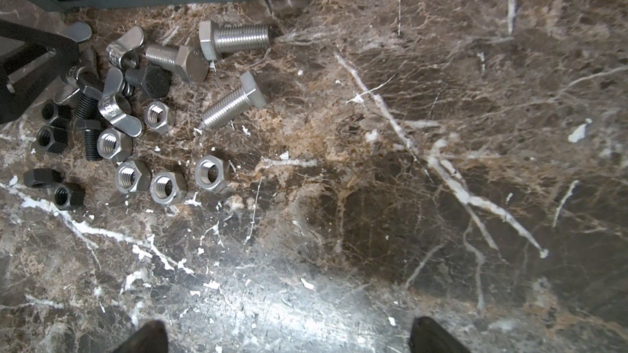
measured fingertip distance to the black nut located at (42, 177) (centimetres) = 25.5
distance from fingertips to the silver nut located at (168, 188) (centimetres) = 16.0
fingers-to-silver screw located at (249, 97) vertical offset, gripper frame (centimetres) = up 6.2
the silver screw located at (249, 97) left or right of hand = left
